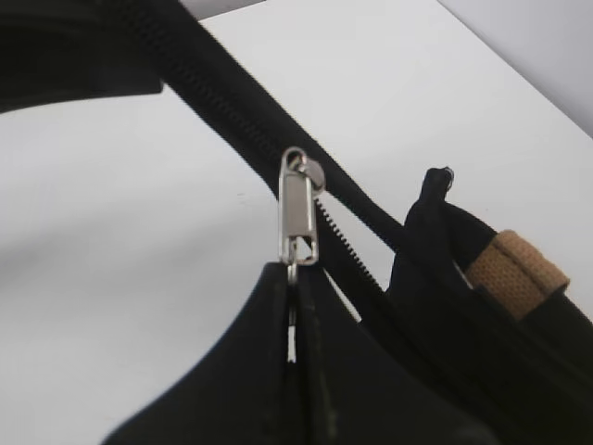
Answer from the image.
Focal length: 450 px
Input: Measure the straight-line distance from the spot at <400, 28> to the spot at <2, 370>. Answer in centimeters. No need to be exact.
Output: 47 centimeters
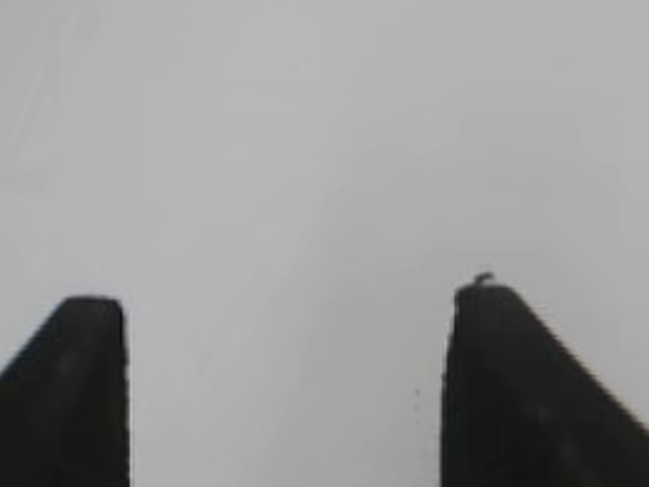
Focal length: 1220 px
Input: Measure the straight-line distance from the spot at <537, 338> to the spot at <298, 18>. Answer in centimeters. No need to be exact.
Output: 30 centimeters
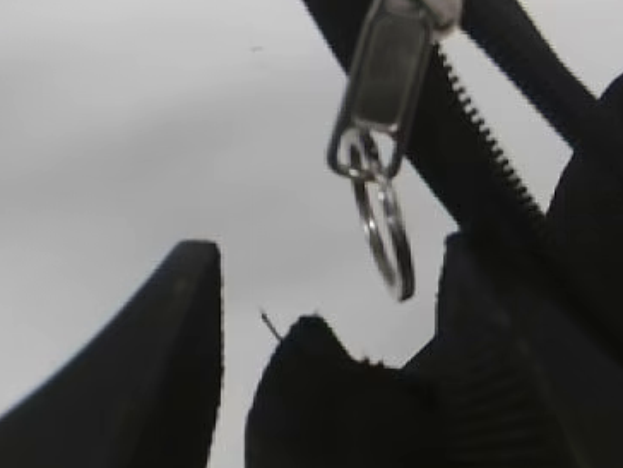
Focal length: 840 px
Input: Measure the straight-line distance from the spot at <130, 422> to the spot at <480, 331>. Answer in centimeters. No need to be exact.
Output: 4 centimeters
